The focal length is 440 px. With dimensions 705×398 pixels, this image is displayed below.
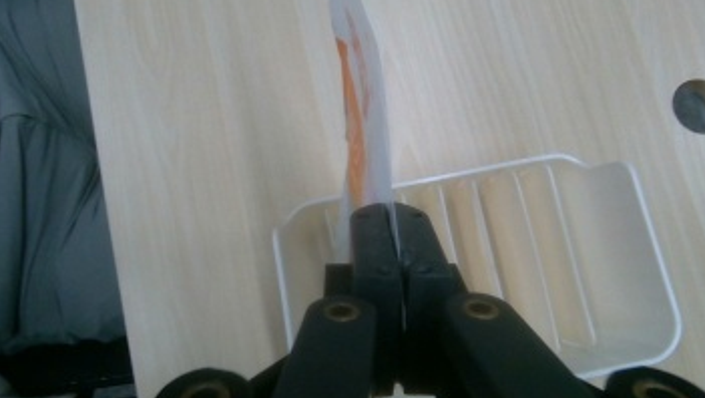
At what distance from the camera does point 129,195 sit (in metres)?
0.36

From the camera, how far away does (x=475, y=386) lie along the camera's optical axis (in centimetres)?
5.9

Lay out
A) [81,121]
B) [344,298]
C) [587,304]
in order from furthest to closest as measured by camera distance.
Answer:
[81,121] → [587,304] → [344,298]

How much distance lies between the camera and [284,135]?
368 mm

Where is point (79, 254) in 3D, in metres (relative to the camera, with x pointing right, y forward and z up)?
(-0.258, 0.404, -0.052)

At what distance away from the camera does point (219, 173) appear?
0.36 metres

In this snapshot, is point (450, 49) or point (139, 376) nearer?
point (139, 376)

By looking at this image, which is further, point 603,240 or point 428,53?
point 428,53

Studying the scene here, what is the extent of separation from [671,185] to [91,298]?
0.53 metres

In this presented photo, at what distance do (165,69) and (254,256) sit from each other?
18.0 centimetres

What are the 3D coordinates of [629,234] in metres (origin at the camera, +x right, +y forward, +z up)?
(0.177, 0.281, -0.023)

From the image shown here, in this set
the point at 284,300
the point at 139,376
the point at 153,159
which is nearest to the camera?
the point at 284,300

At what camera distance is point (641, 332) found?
0.28 metres

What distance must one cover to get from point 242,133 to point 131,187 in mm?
102

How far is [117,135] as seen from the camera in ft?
1.20

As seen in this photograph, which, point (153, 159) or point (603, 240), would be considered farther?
point (153, 159)

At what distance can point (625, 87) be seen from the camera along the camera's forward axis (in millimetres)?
381

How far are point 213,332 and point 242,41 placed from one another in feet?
0.81

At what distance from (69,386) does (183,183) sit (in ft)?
0.94

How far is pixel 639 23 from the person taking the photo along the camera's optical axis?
1.286 feet

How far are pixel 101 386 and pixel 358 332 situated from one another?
20.50 inches

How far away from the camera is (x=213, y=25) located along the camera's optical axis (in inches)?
15.10

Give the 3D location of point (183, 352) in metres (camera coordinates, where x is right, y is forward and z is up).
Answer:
(-0.132, 0.336, -0.121)
